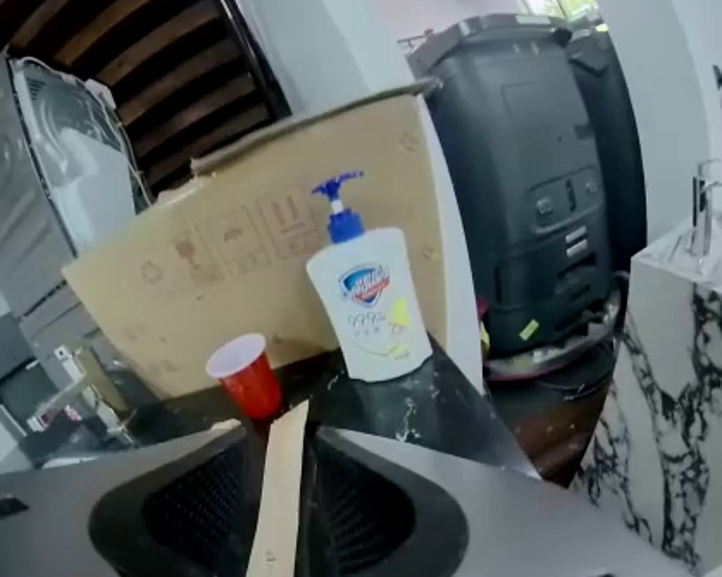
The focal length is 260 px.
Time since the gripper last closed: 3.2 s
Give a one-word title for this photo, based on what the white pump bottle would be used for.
Handwashing
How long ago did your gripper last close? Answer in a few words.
3.2 seconds ago
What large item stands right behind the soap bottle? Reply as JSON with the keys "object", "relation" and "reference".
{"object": "cardboard box", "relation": "behind", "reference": "soap bottle"}
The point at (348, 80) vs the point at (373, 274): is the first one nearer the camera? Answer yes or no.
no
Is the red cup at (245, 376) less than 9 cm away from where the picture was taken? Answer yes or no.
no
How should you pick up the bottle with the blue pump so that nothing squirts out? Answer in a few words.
Grip its body, not the pump
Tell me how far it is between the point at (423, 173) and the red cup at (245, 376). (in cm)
28
